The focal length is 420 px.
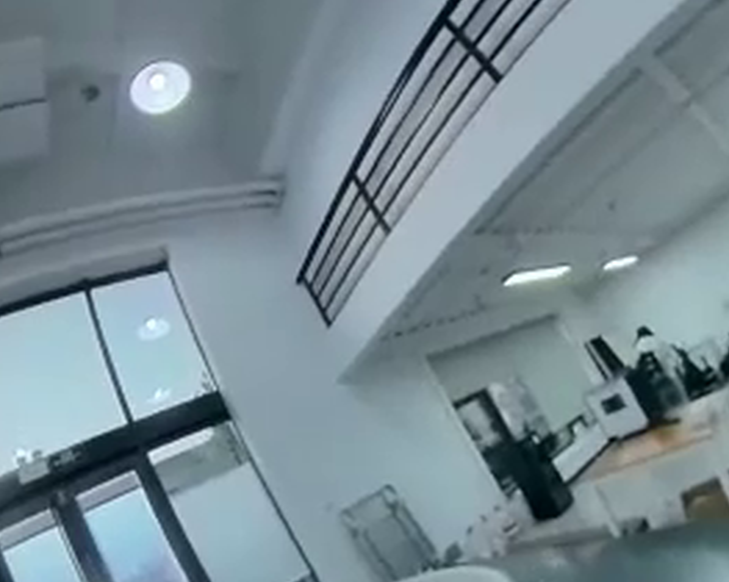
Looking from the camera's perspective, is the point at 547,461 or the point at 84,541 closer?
the point at 84,541

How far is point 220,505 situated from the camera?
3.172 metres

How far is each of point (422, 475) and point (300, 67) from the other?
12.751 ft

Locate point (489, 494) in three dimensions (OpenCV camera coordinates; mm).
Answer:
(1265, 2062, 3789)

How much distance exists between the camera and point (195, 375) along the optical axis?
3.727 metres

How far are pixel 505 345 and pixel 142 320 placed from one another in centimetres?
414.4

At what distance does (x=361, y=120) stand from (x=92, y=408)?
319.6cm

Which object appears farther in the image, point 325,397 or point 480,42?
point 325,397

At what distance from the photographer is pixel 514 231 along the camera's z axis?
11.079ft

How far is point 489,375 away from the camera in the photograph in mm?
4818

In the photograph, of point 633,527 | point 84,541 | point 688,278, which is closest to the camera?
point 633,527

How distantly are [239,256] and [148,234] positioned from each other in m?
0.902

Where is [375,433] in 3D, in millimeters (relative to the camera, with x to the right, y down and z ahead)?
(83, 1341, 3823)

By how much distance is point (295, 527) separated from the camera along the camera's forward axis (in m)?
3.111

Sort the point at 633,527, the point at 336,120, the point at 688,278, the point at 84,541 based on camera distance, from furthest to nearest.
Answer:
the point at 688,278 → the point at 336,120 → the point at 84,541 → the point at 633,527

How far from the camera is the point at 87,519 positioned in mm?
2742

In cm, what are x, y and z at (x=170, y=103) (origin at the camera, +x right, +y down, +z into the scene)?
(-166.8, -166.4, 363.7)

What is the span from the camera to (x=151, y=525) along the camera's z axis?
290.2 centimetres

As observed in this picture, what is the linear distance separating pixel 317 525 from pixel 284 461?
2.058 feet

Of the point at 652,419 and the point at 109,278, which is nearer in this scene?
the point at 652,419

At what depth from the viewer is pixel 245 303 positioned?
162.00 inches

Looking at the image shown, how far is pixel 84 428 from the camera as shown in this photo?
10.270ft

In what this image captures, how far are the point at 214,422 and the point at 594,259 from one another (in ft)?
15.013
